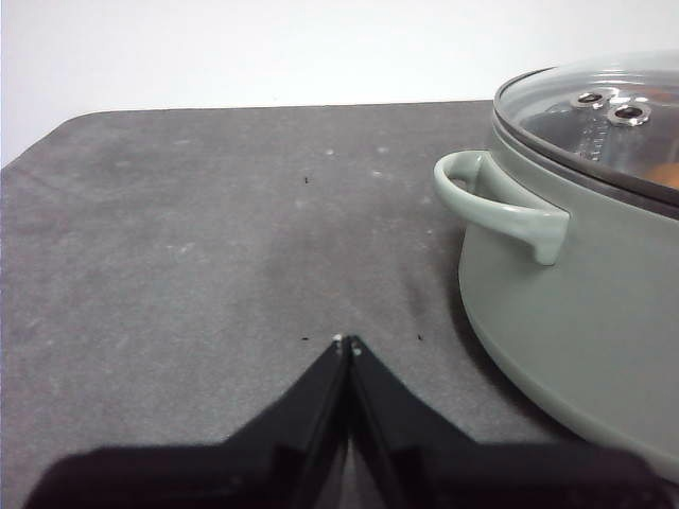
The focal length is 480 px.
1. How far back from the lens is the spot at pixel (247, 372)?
28.7 centimetres.
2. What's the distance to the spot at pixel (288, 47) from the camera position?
70.8 centimetres.
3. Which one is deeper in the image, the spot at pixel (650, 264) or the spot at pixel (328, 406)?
The spot at pixel (650, 264).
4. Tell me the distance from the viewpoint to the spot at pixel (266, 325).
32.2 centimetres.
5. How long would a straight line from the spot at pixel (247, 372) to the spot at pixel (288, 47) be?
56.5 centimetres.
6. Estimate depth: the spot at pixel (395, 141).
60.0 centimetres.
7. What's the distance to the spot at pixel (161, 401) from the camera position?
27.0 centimetres.
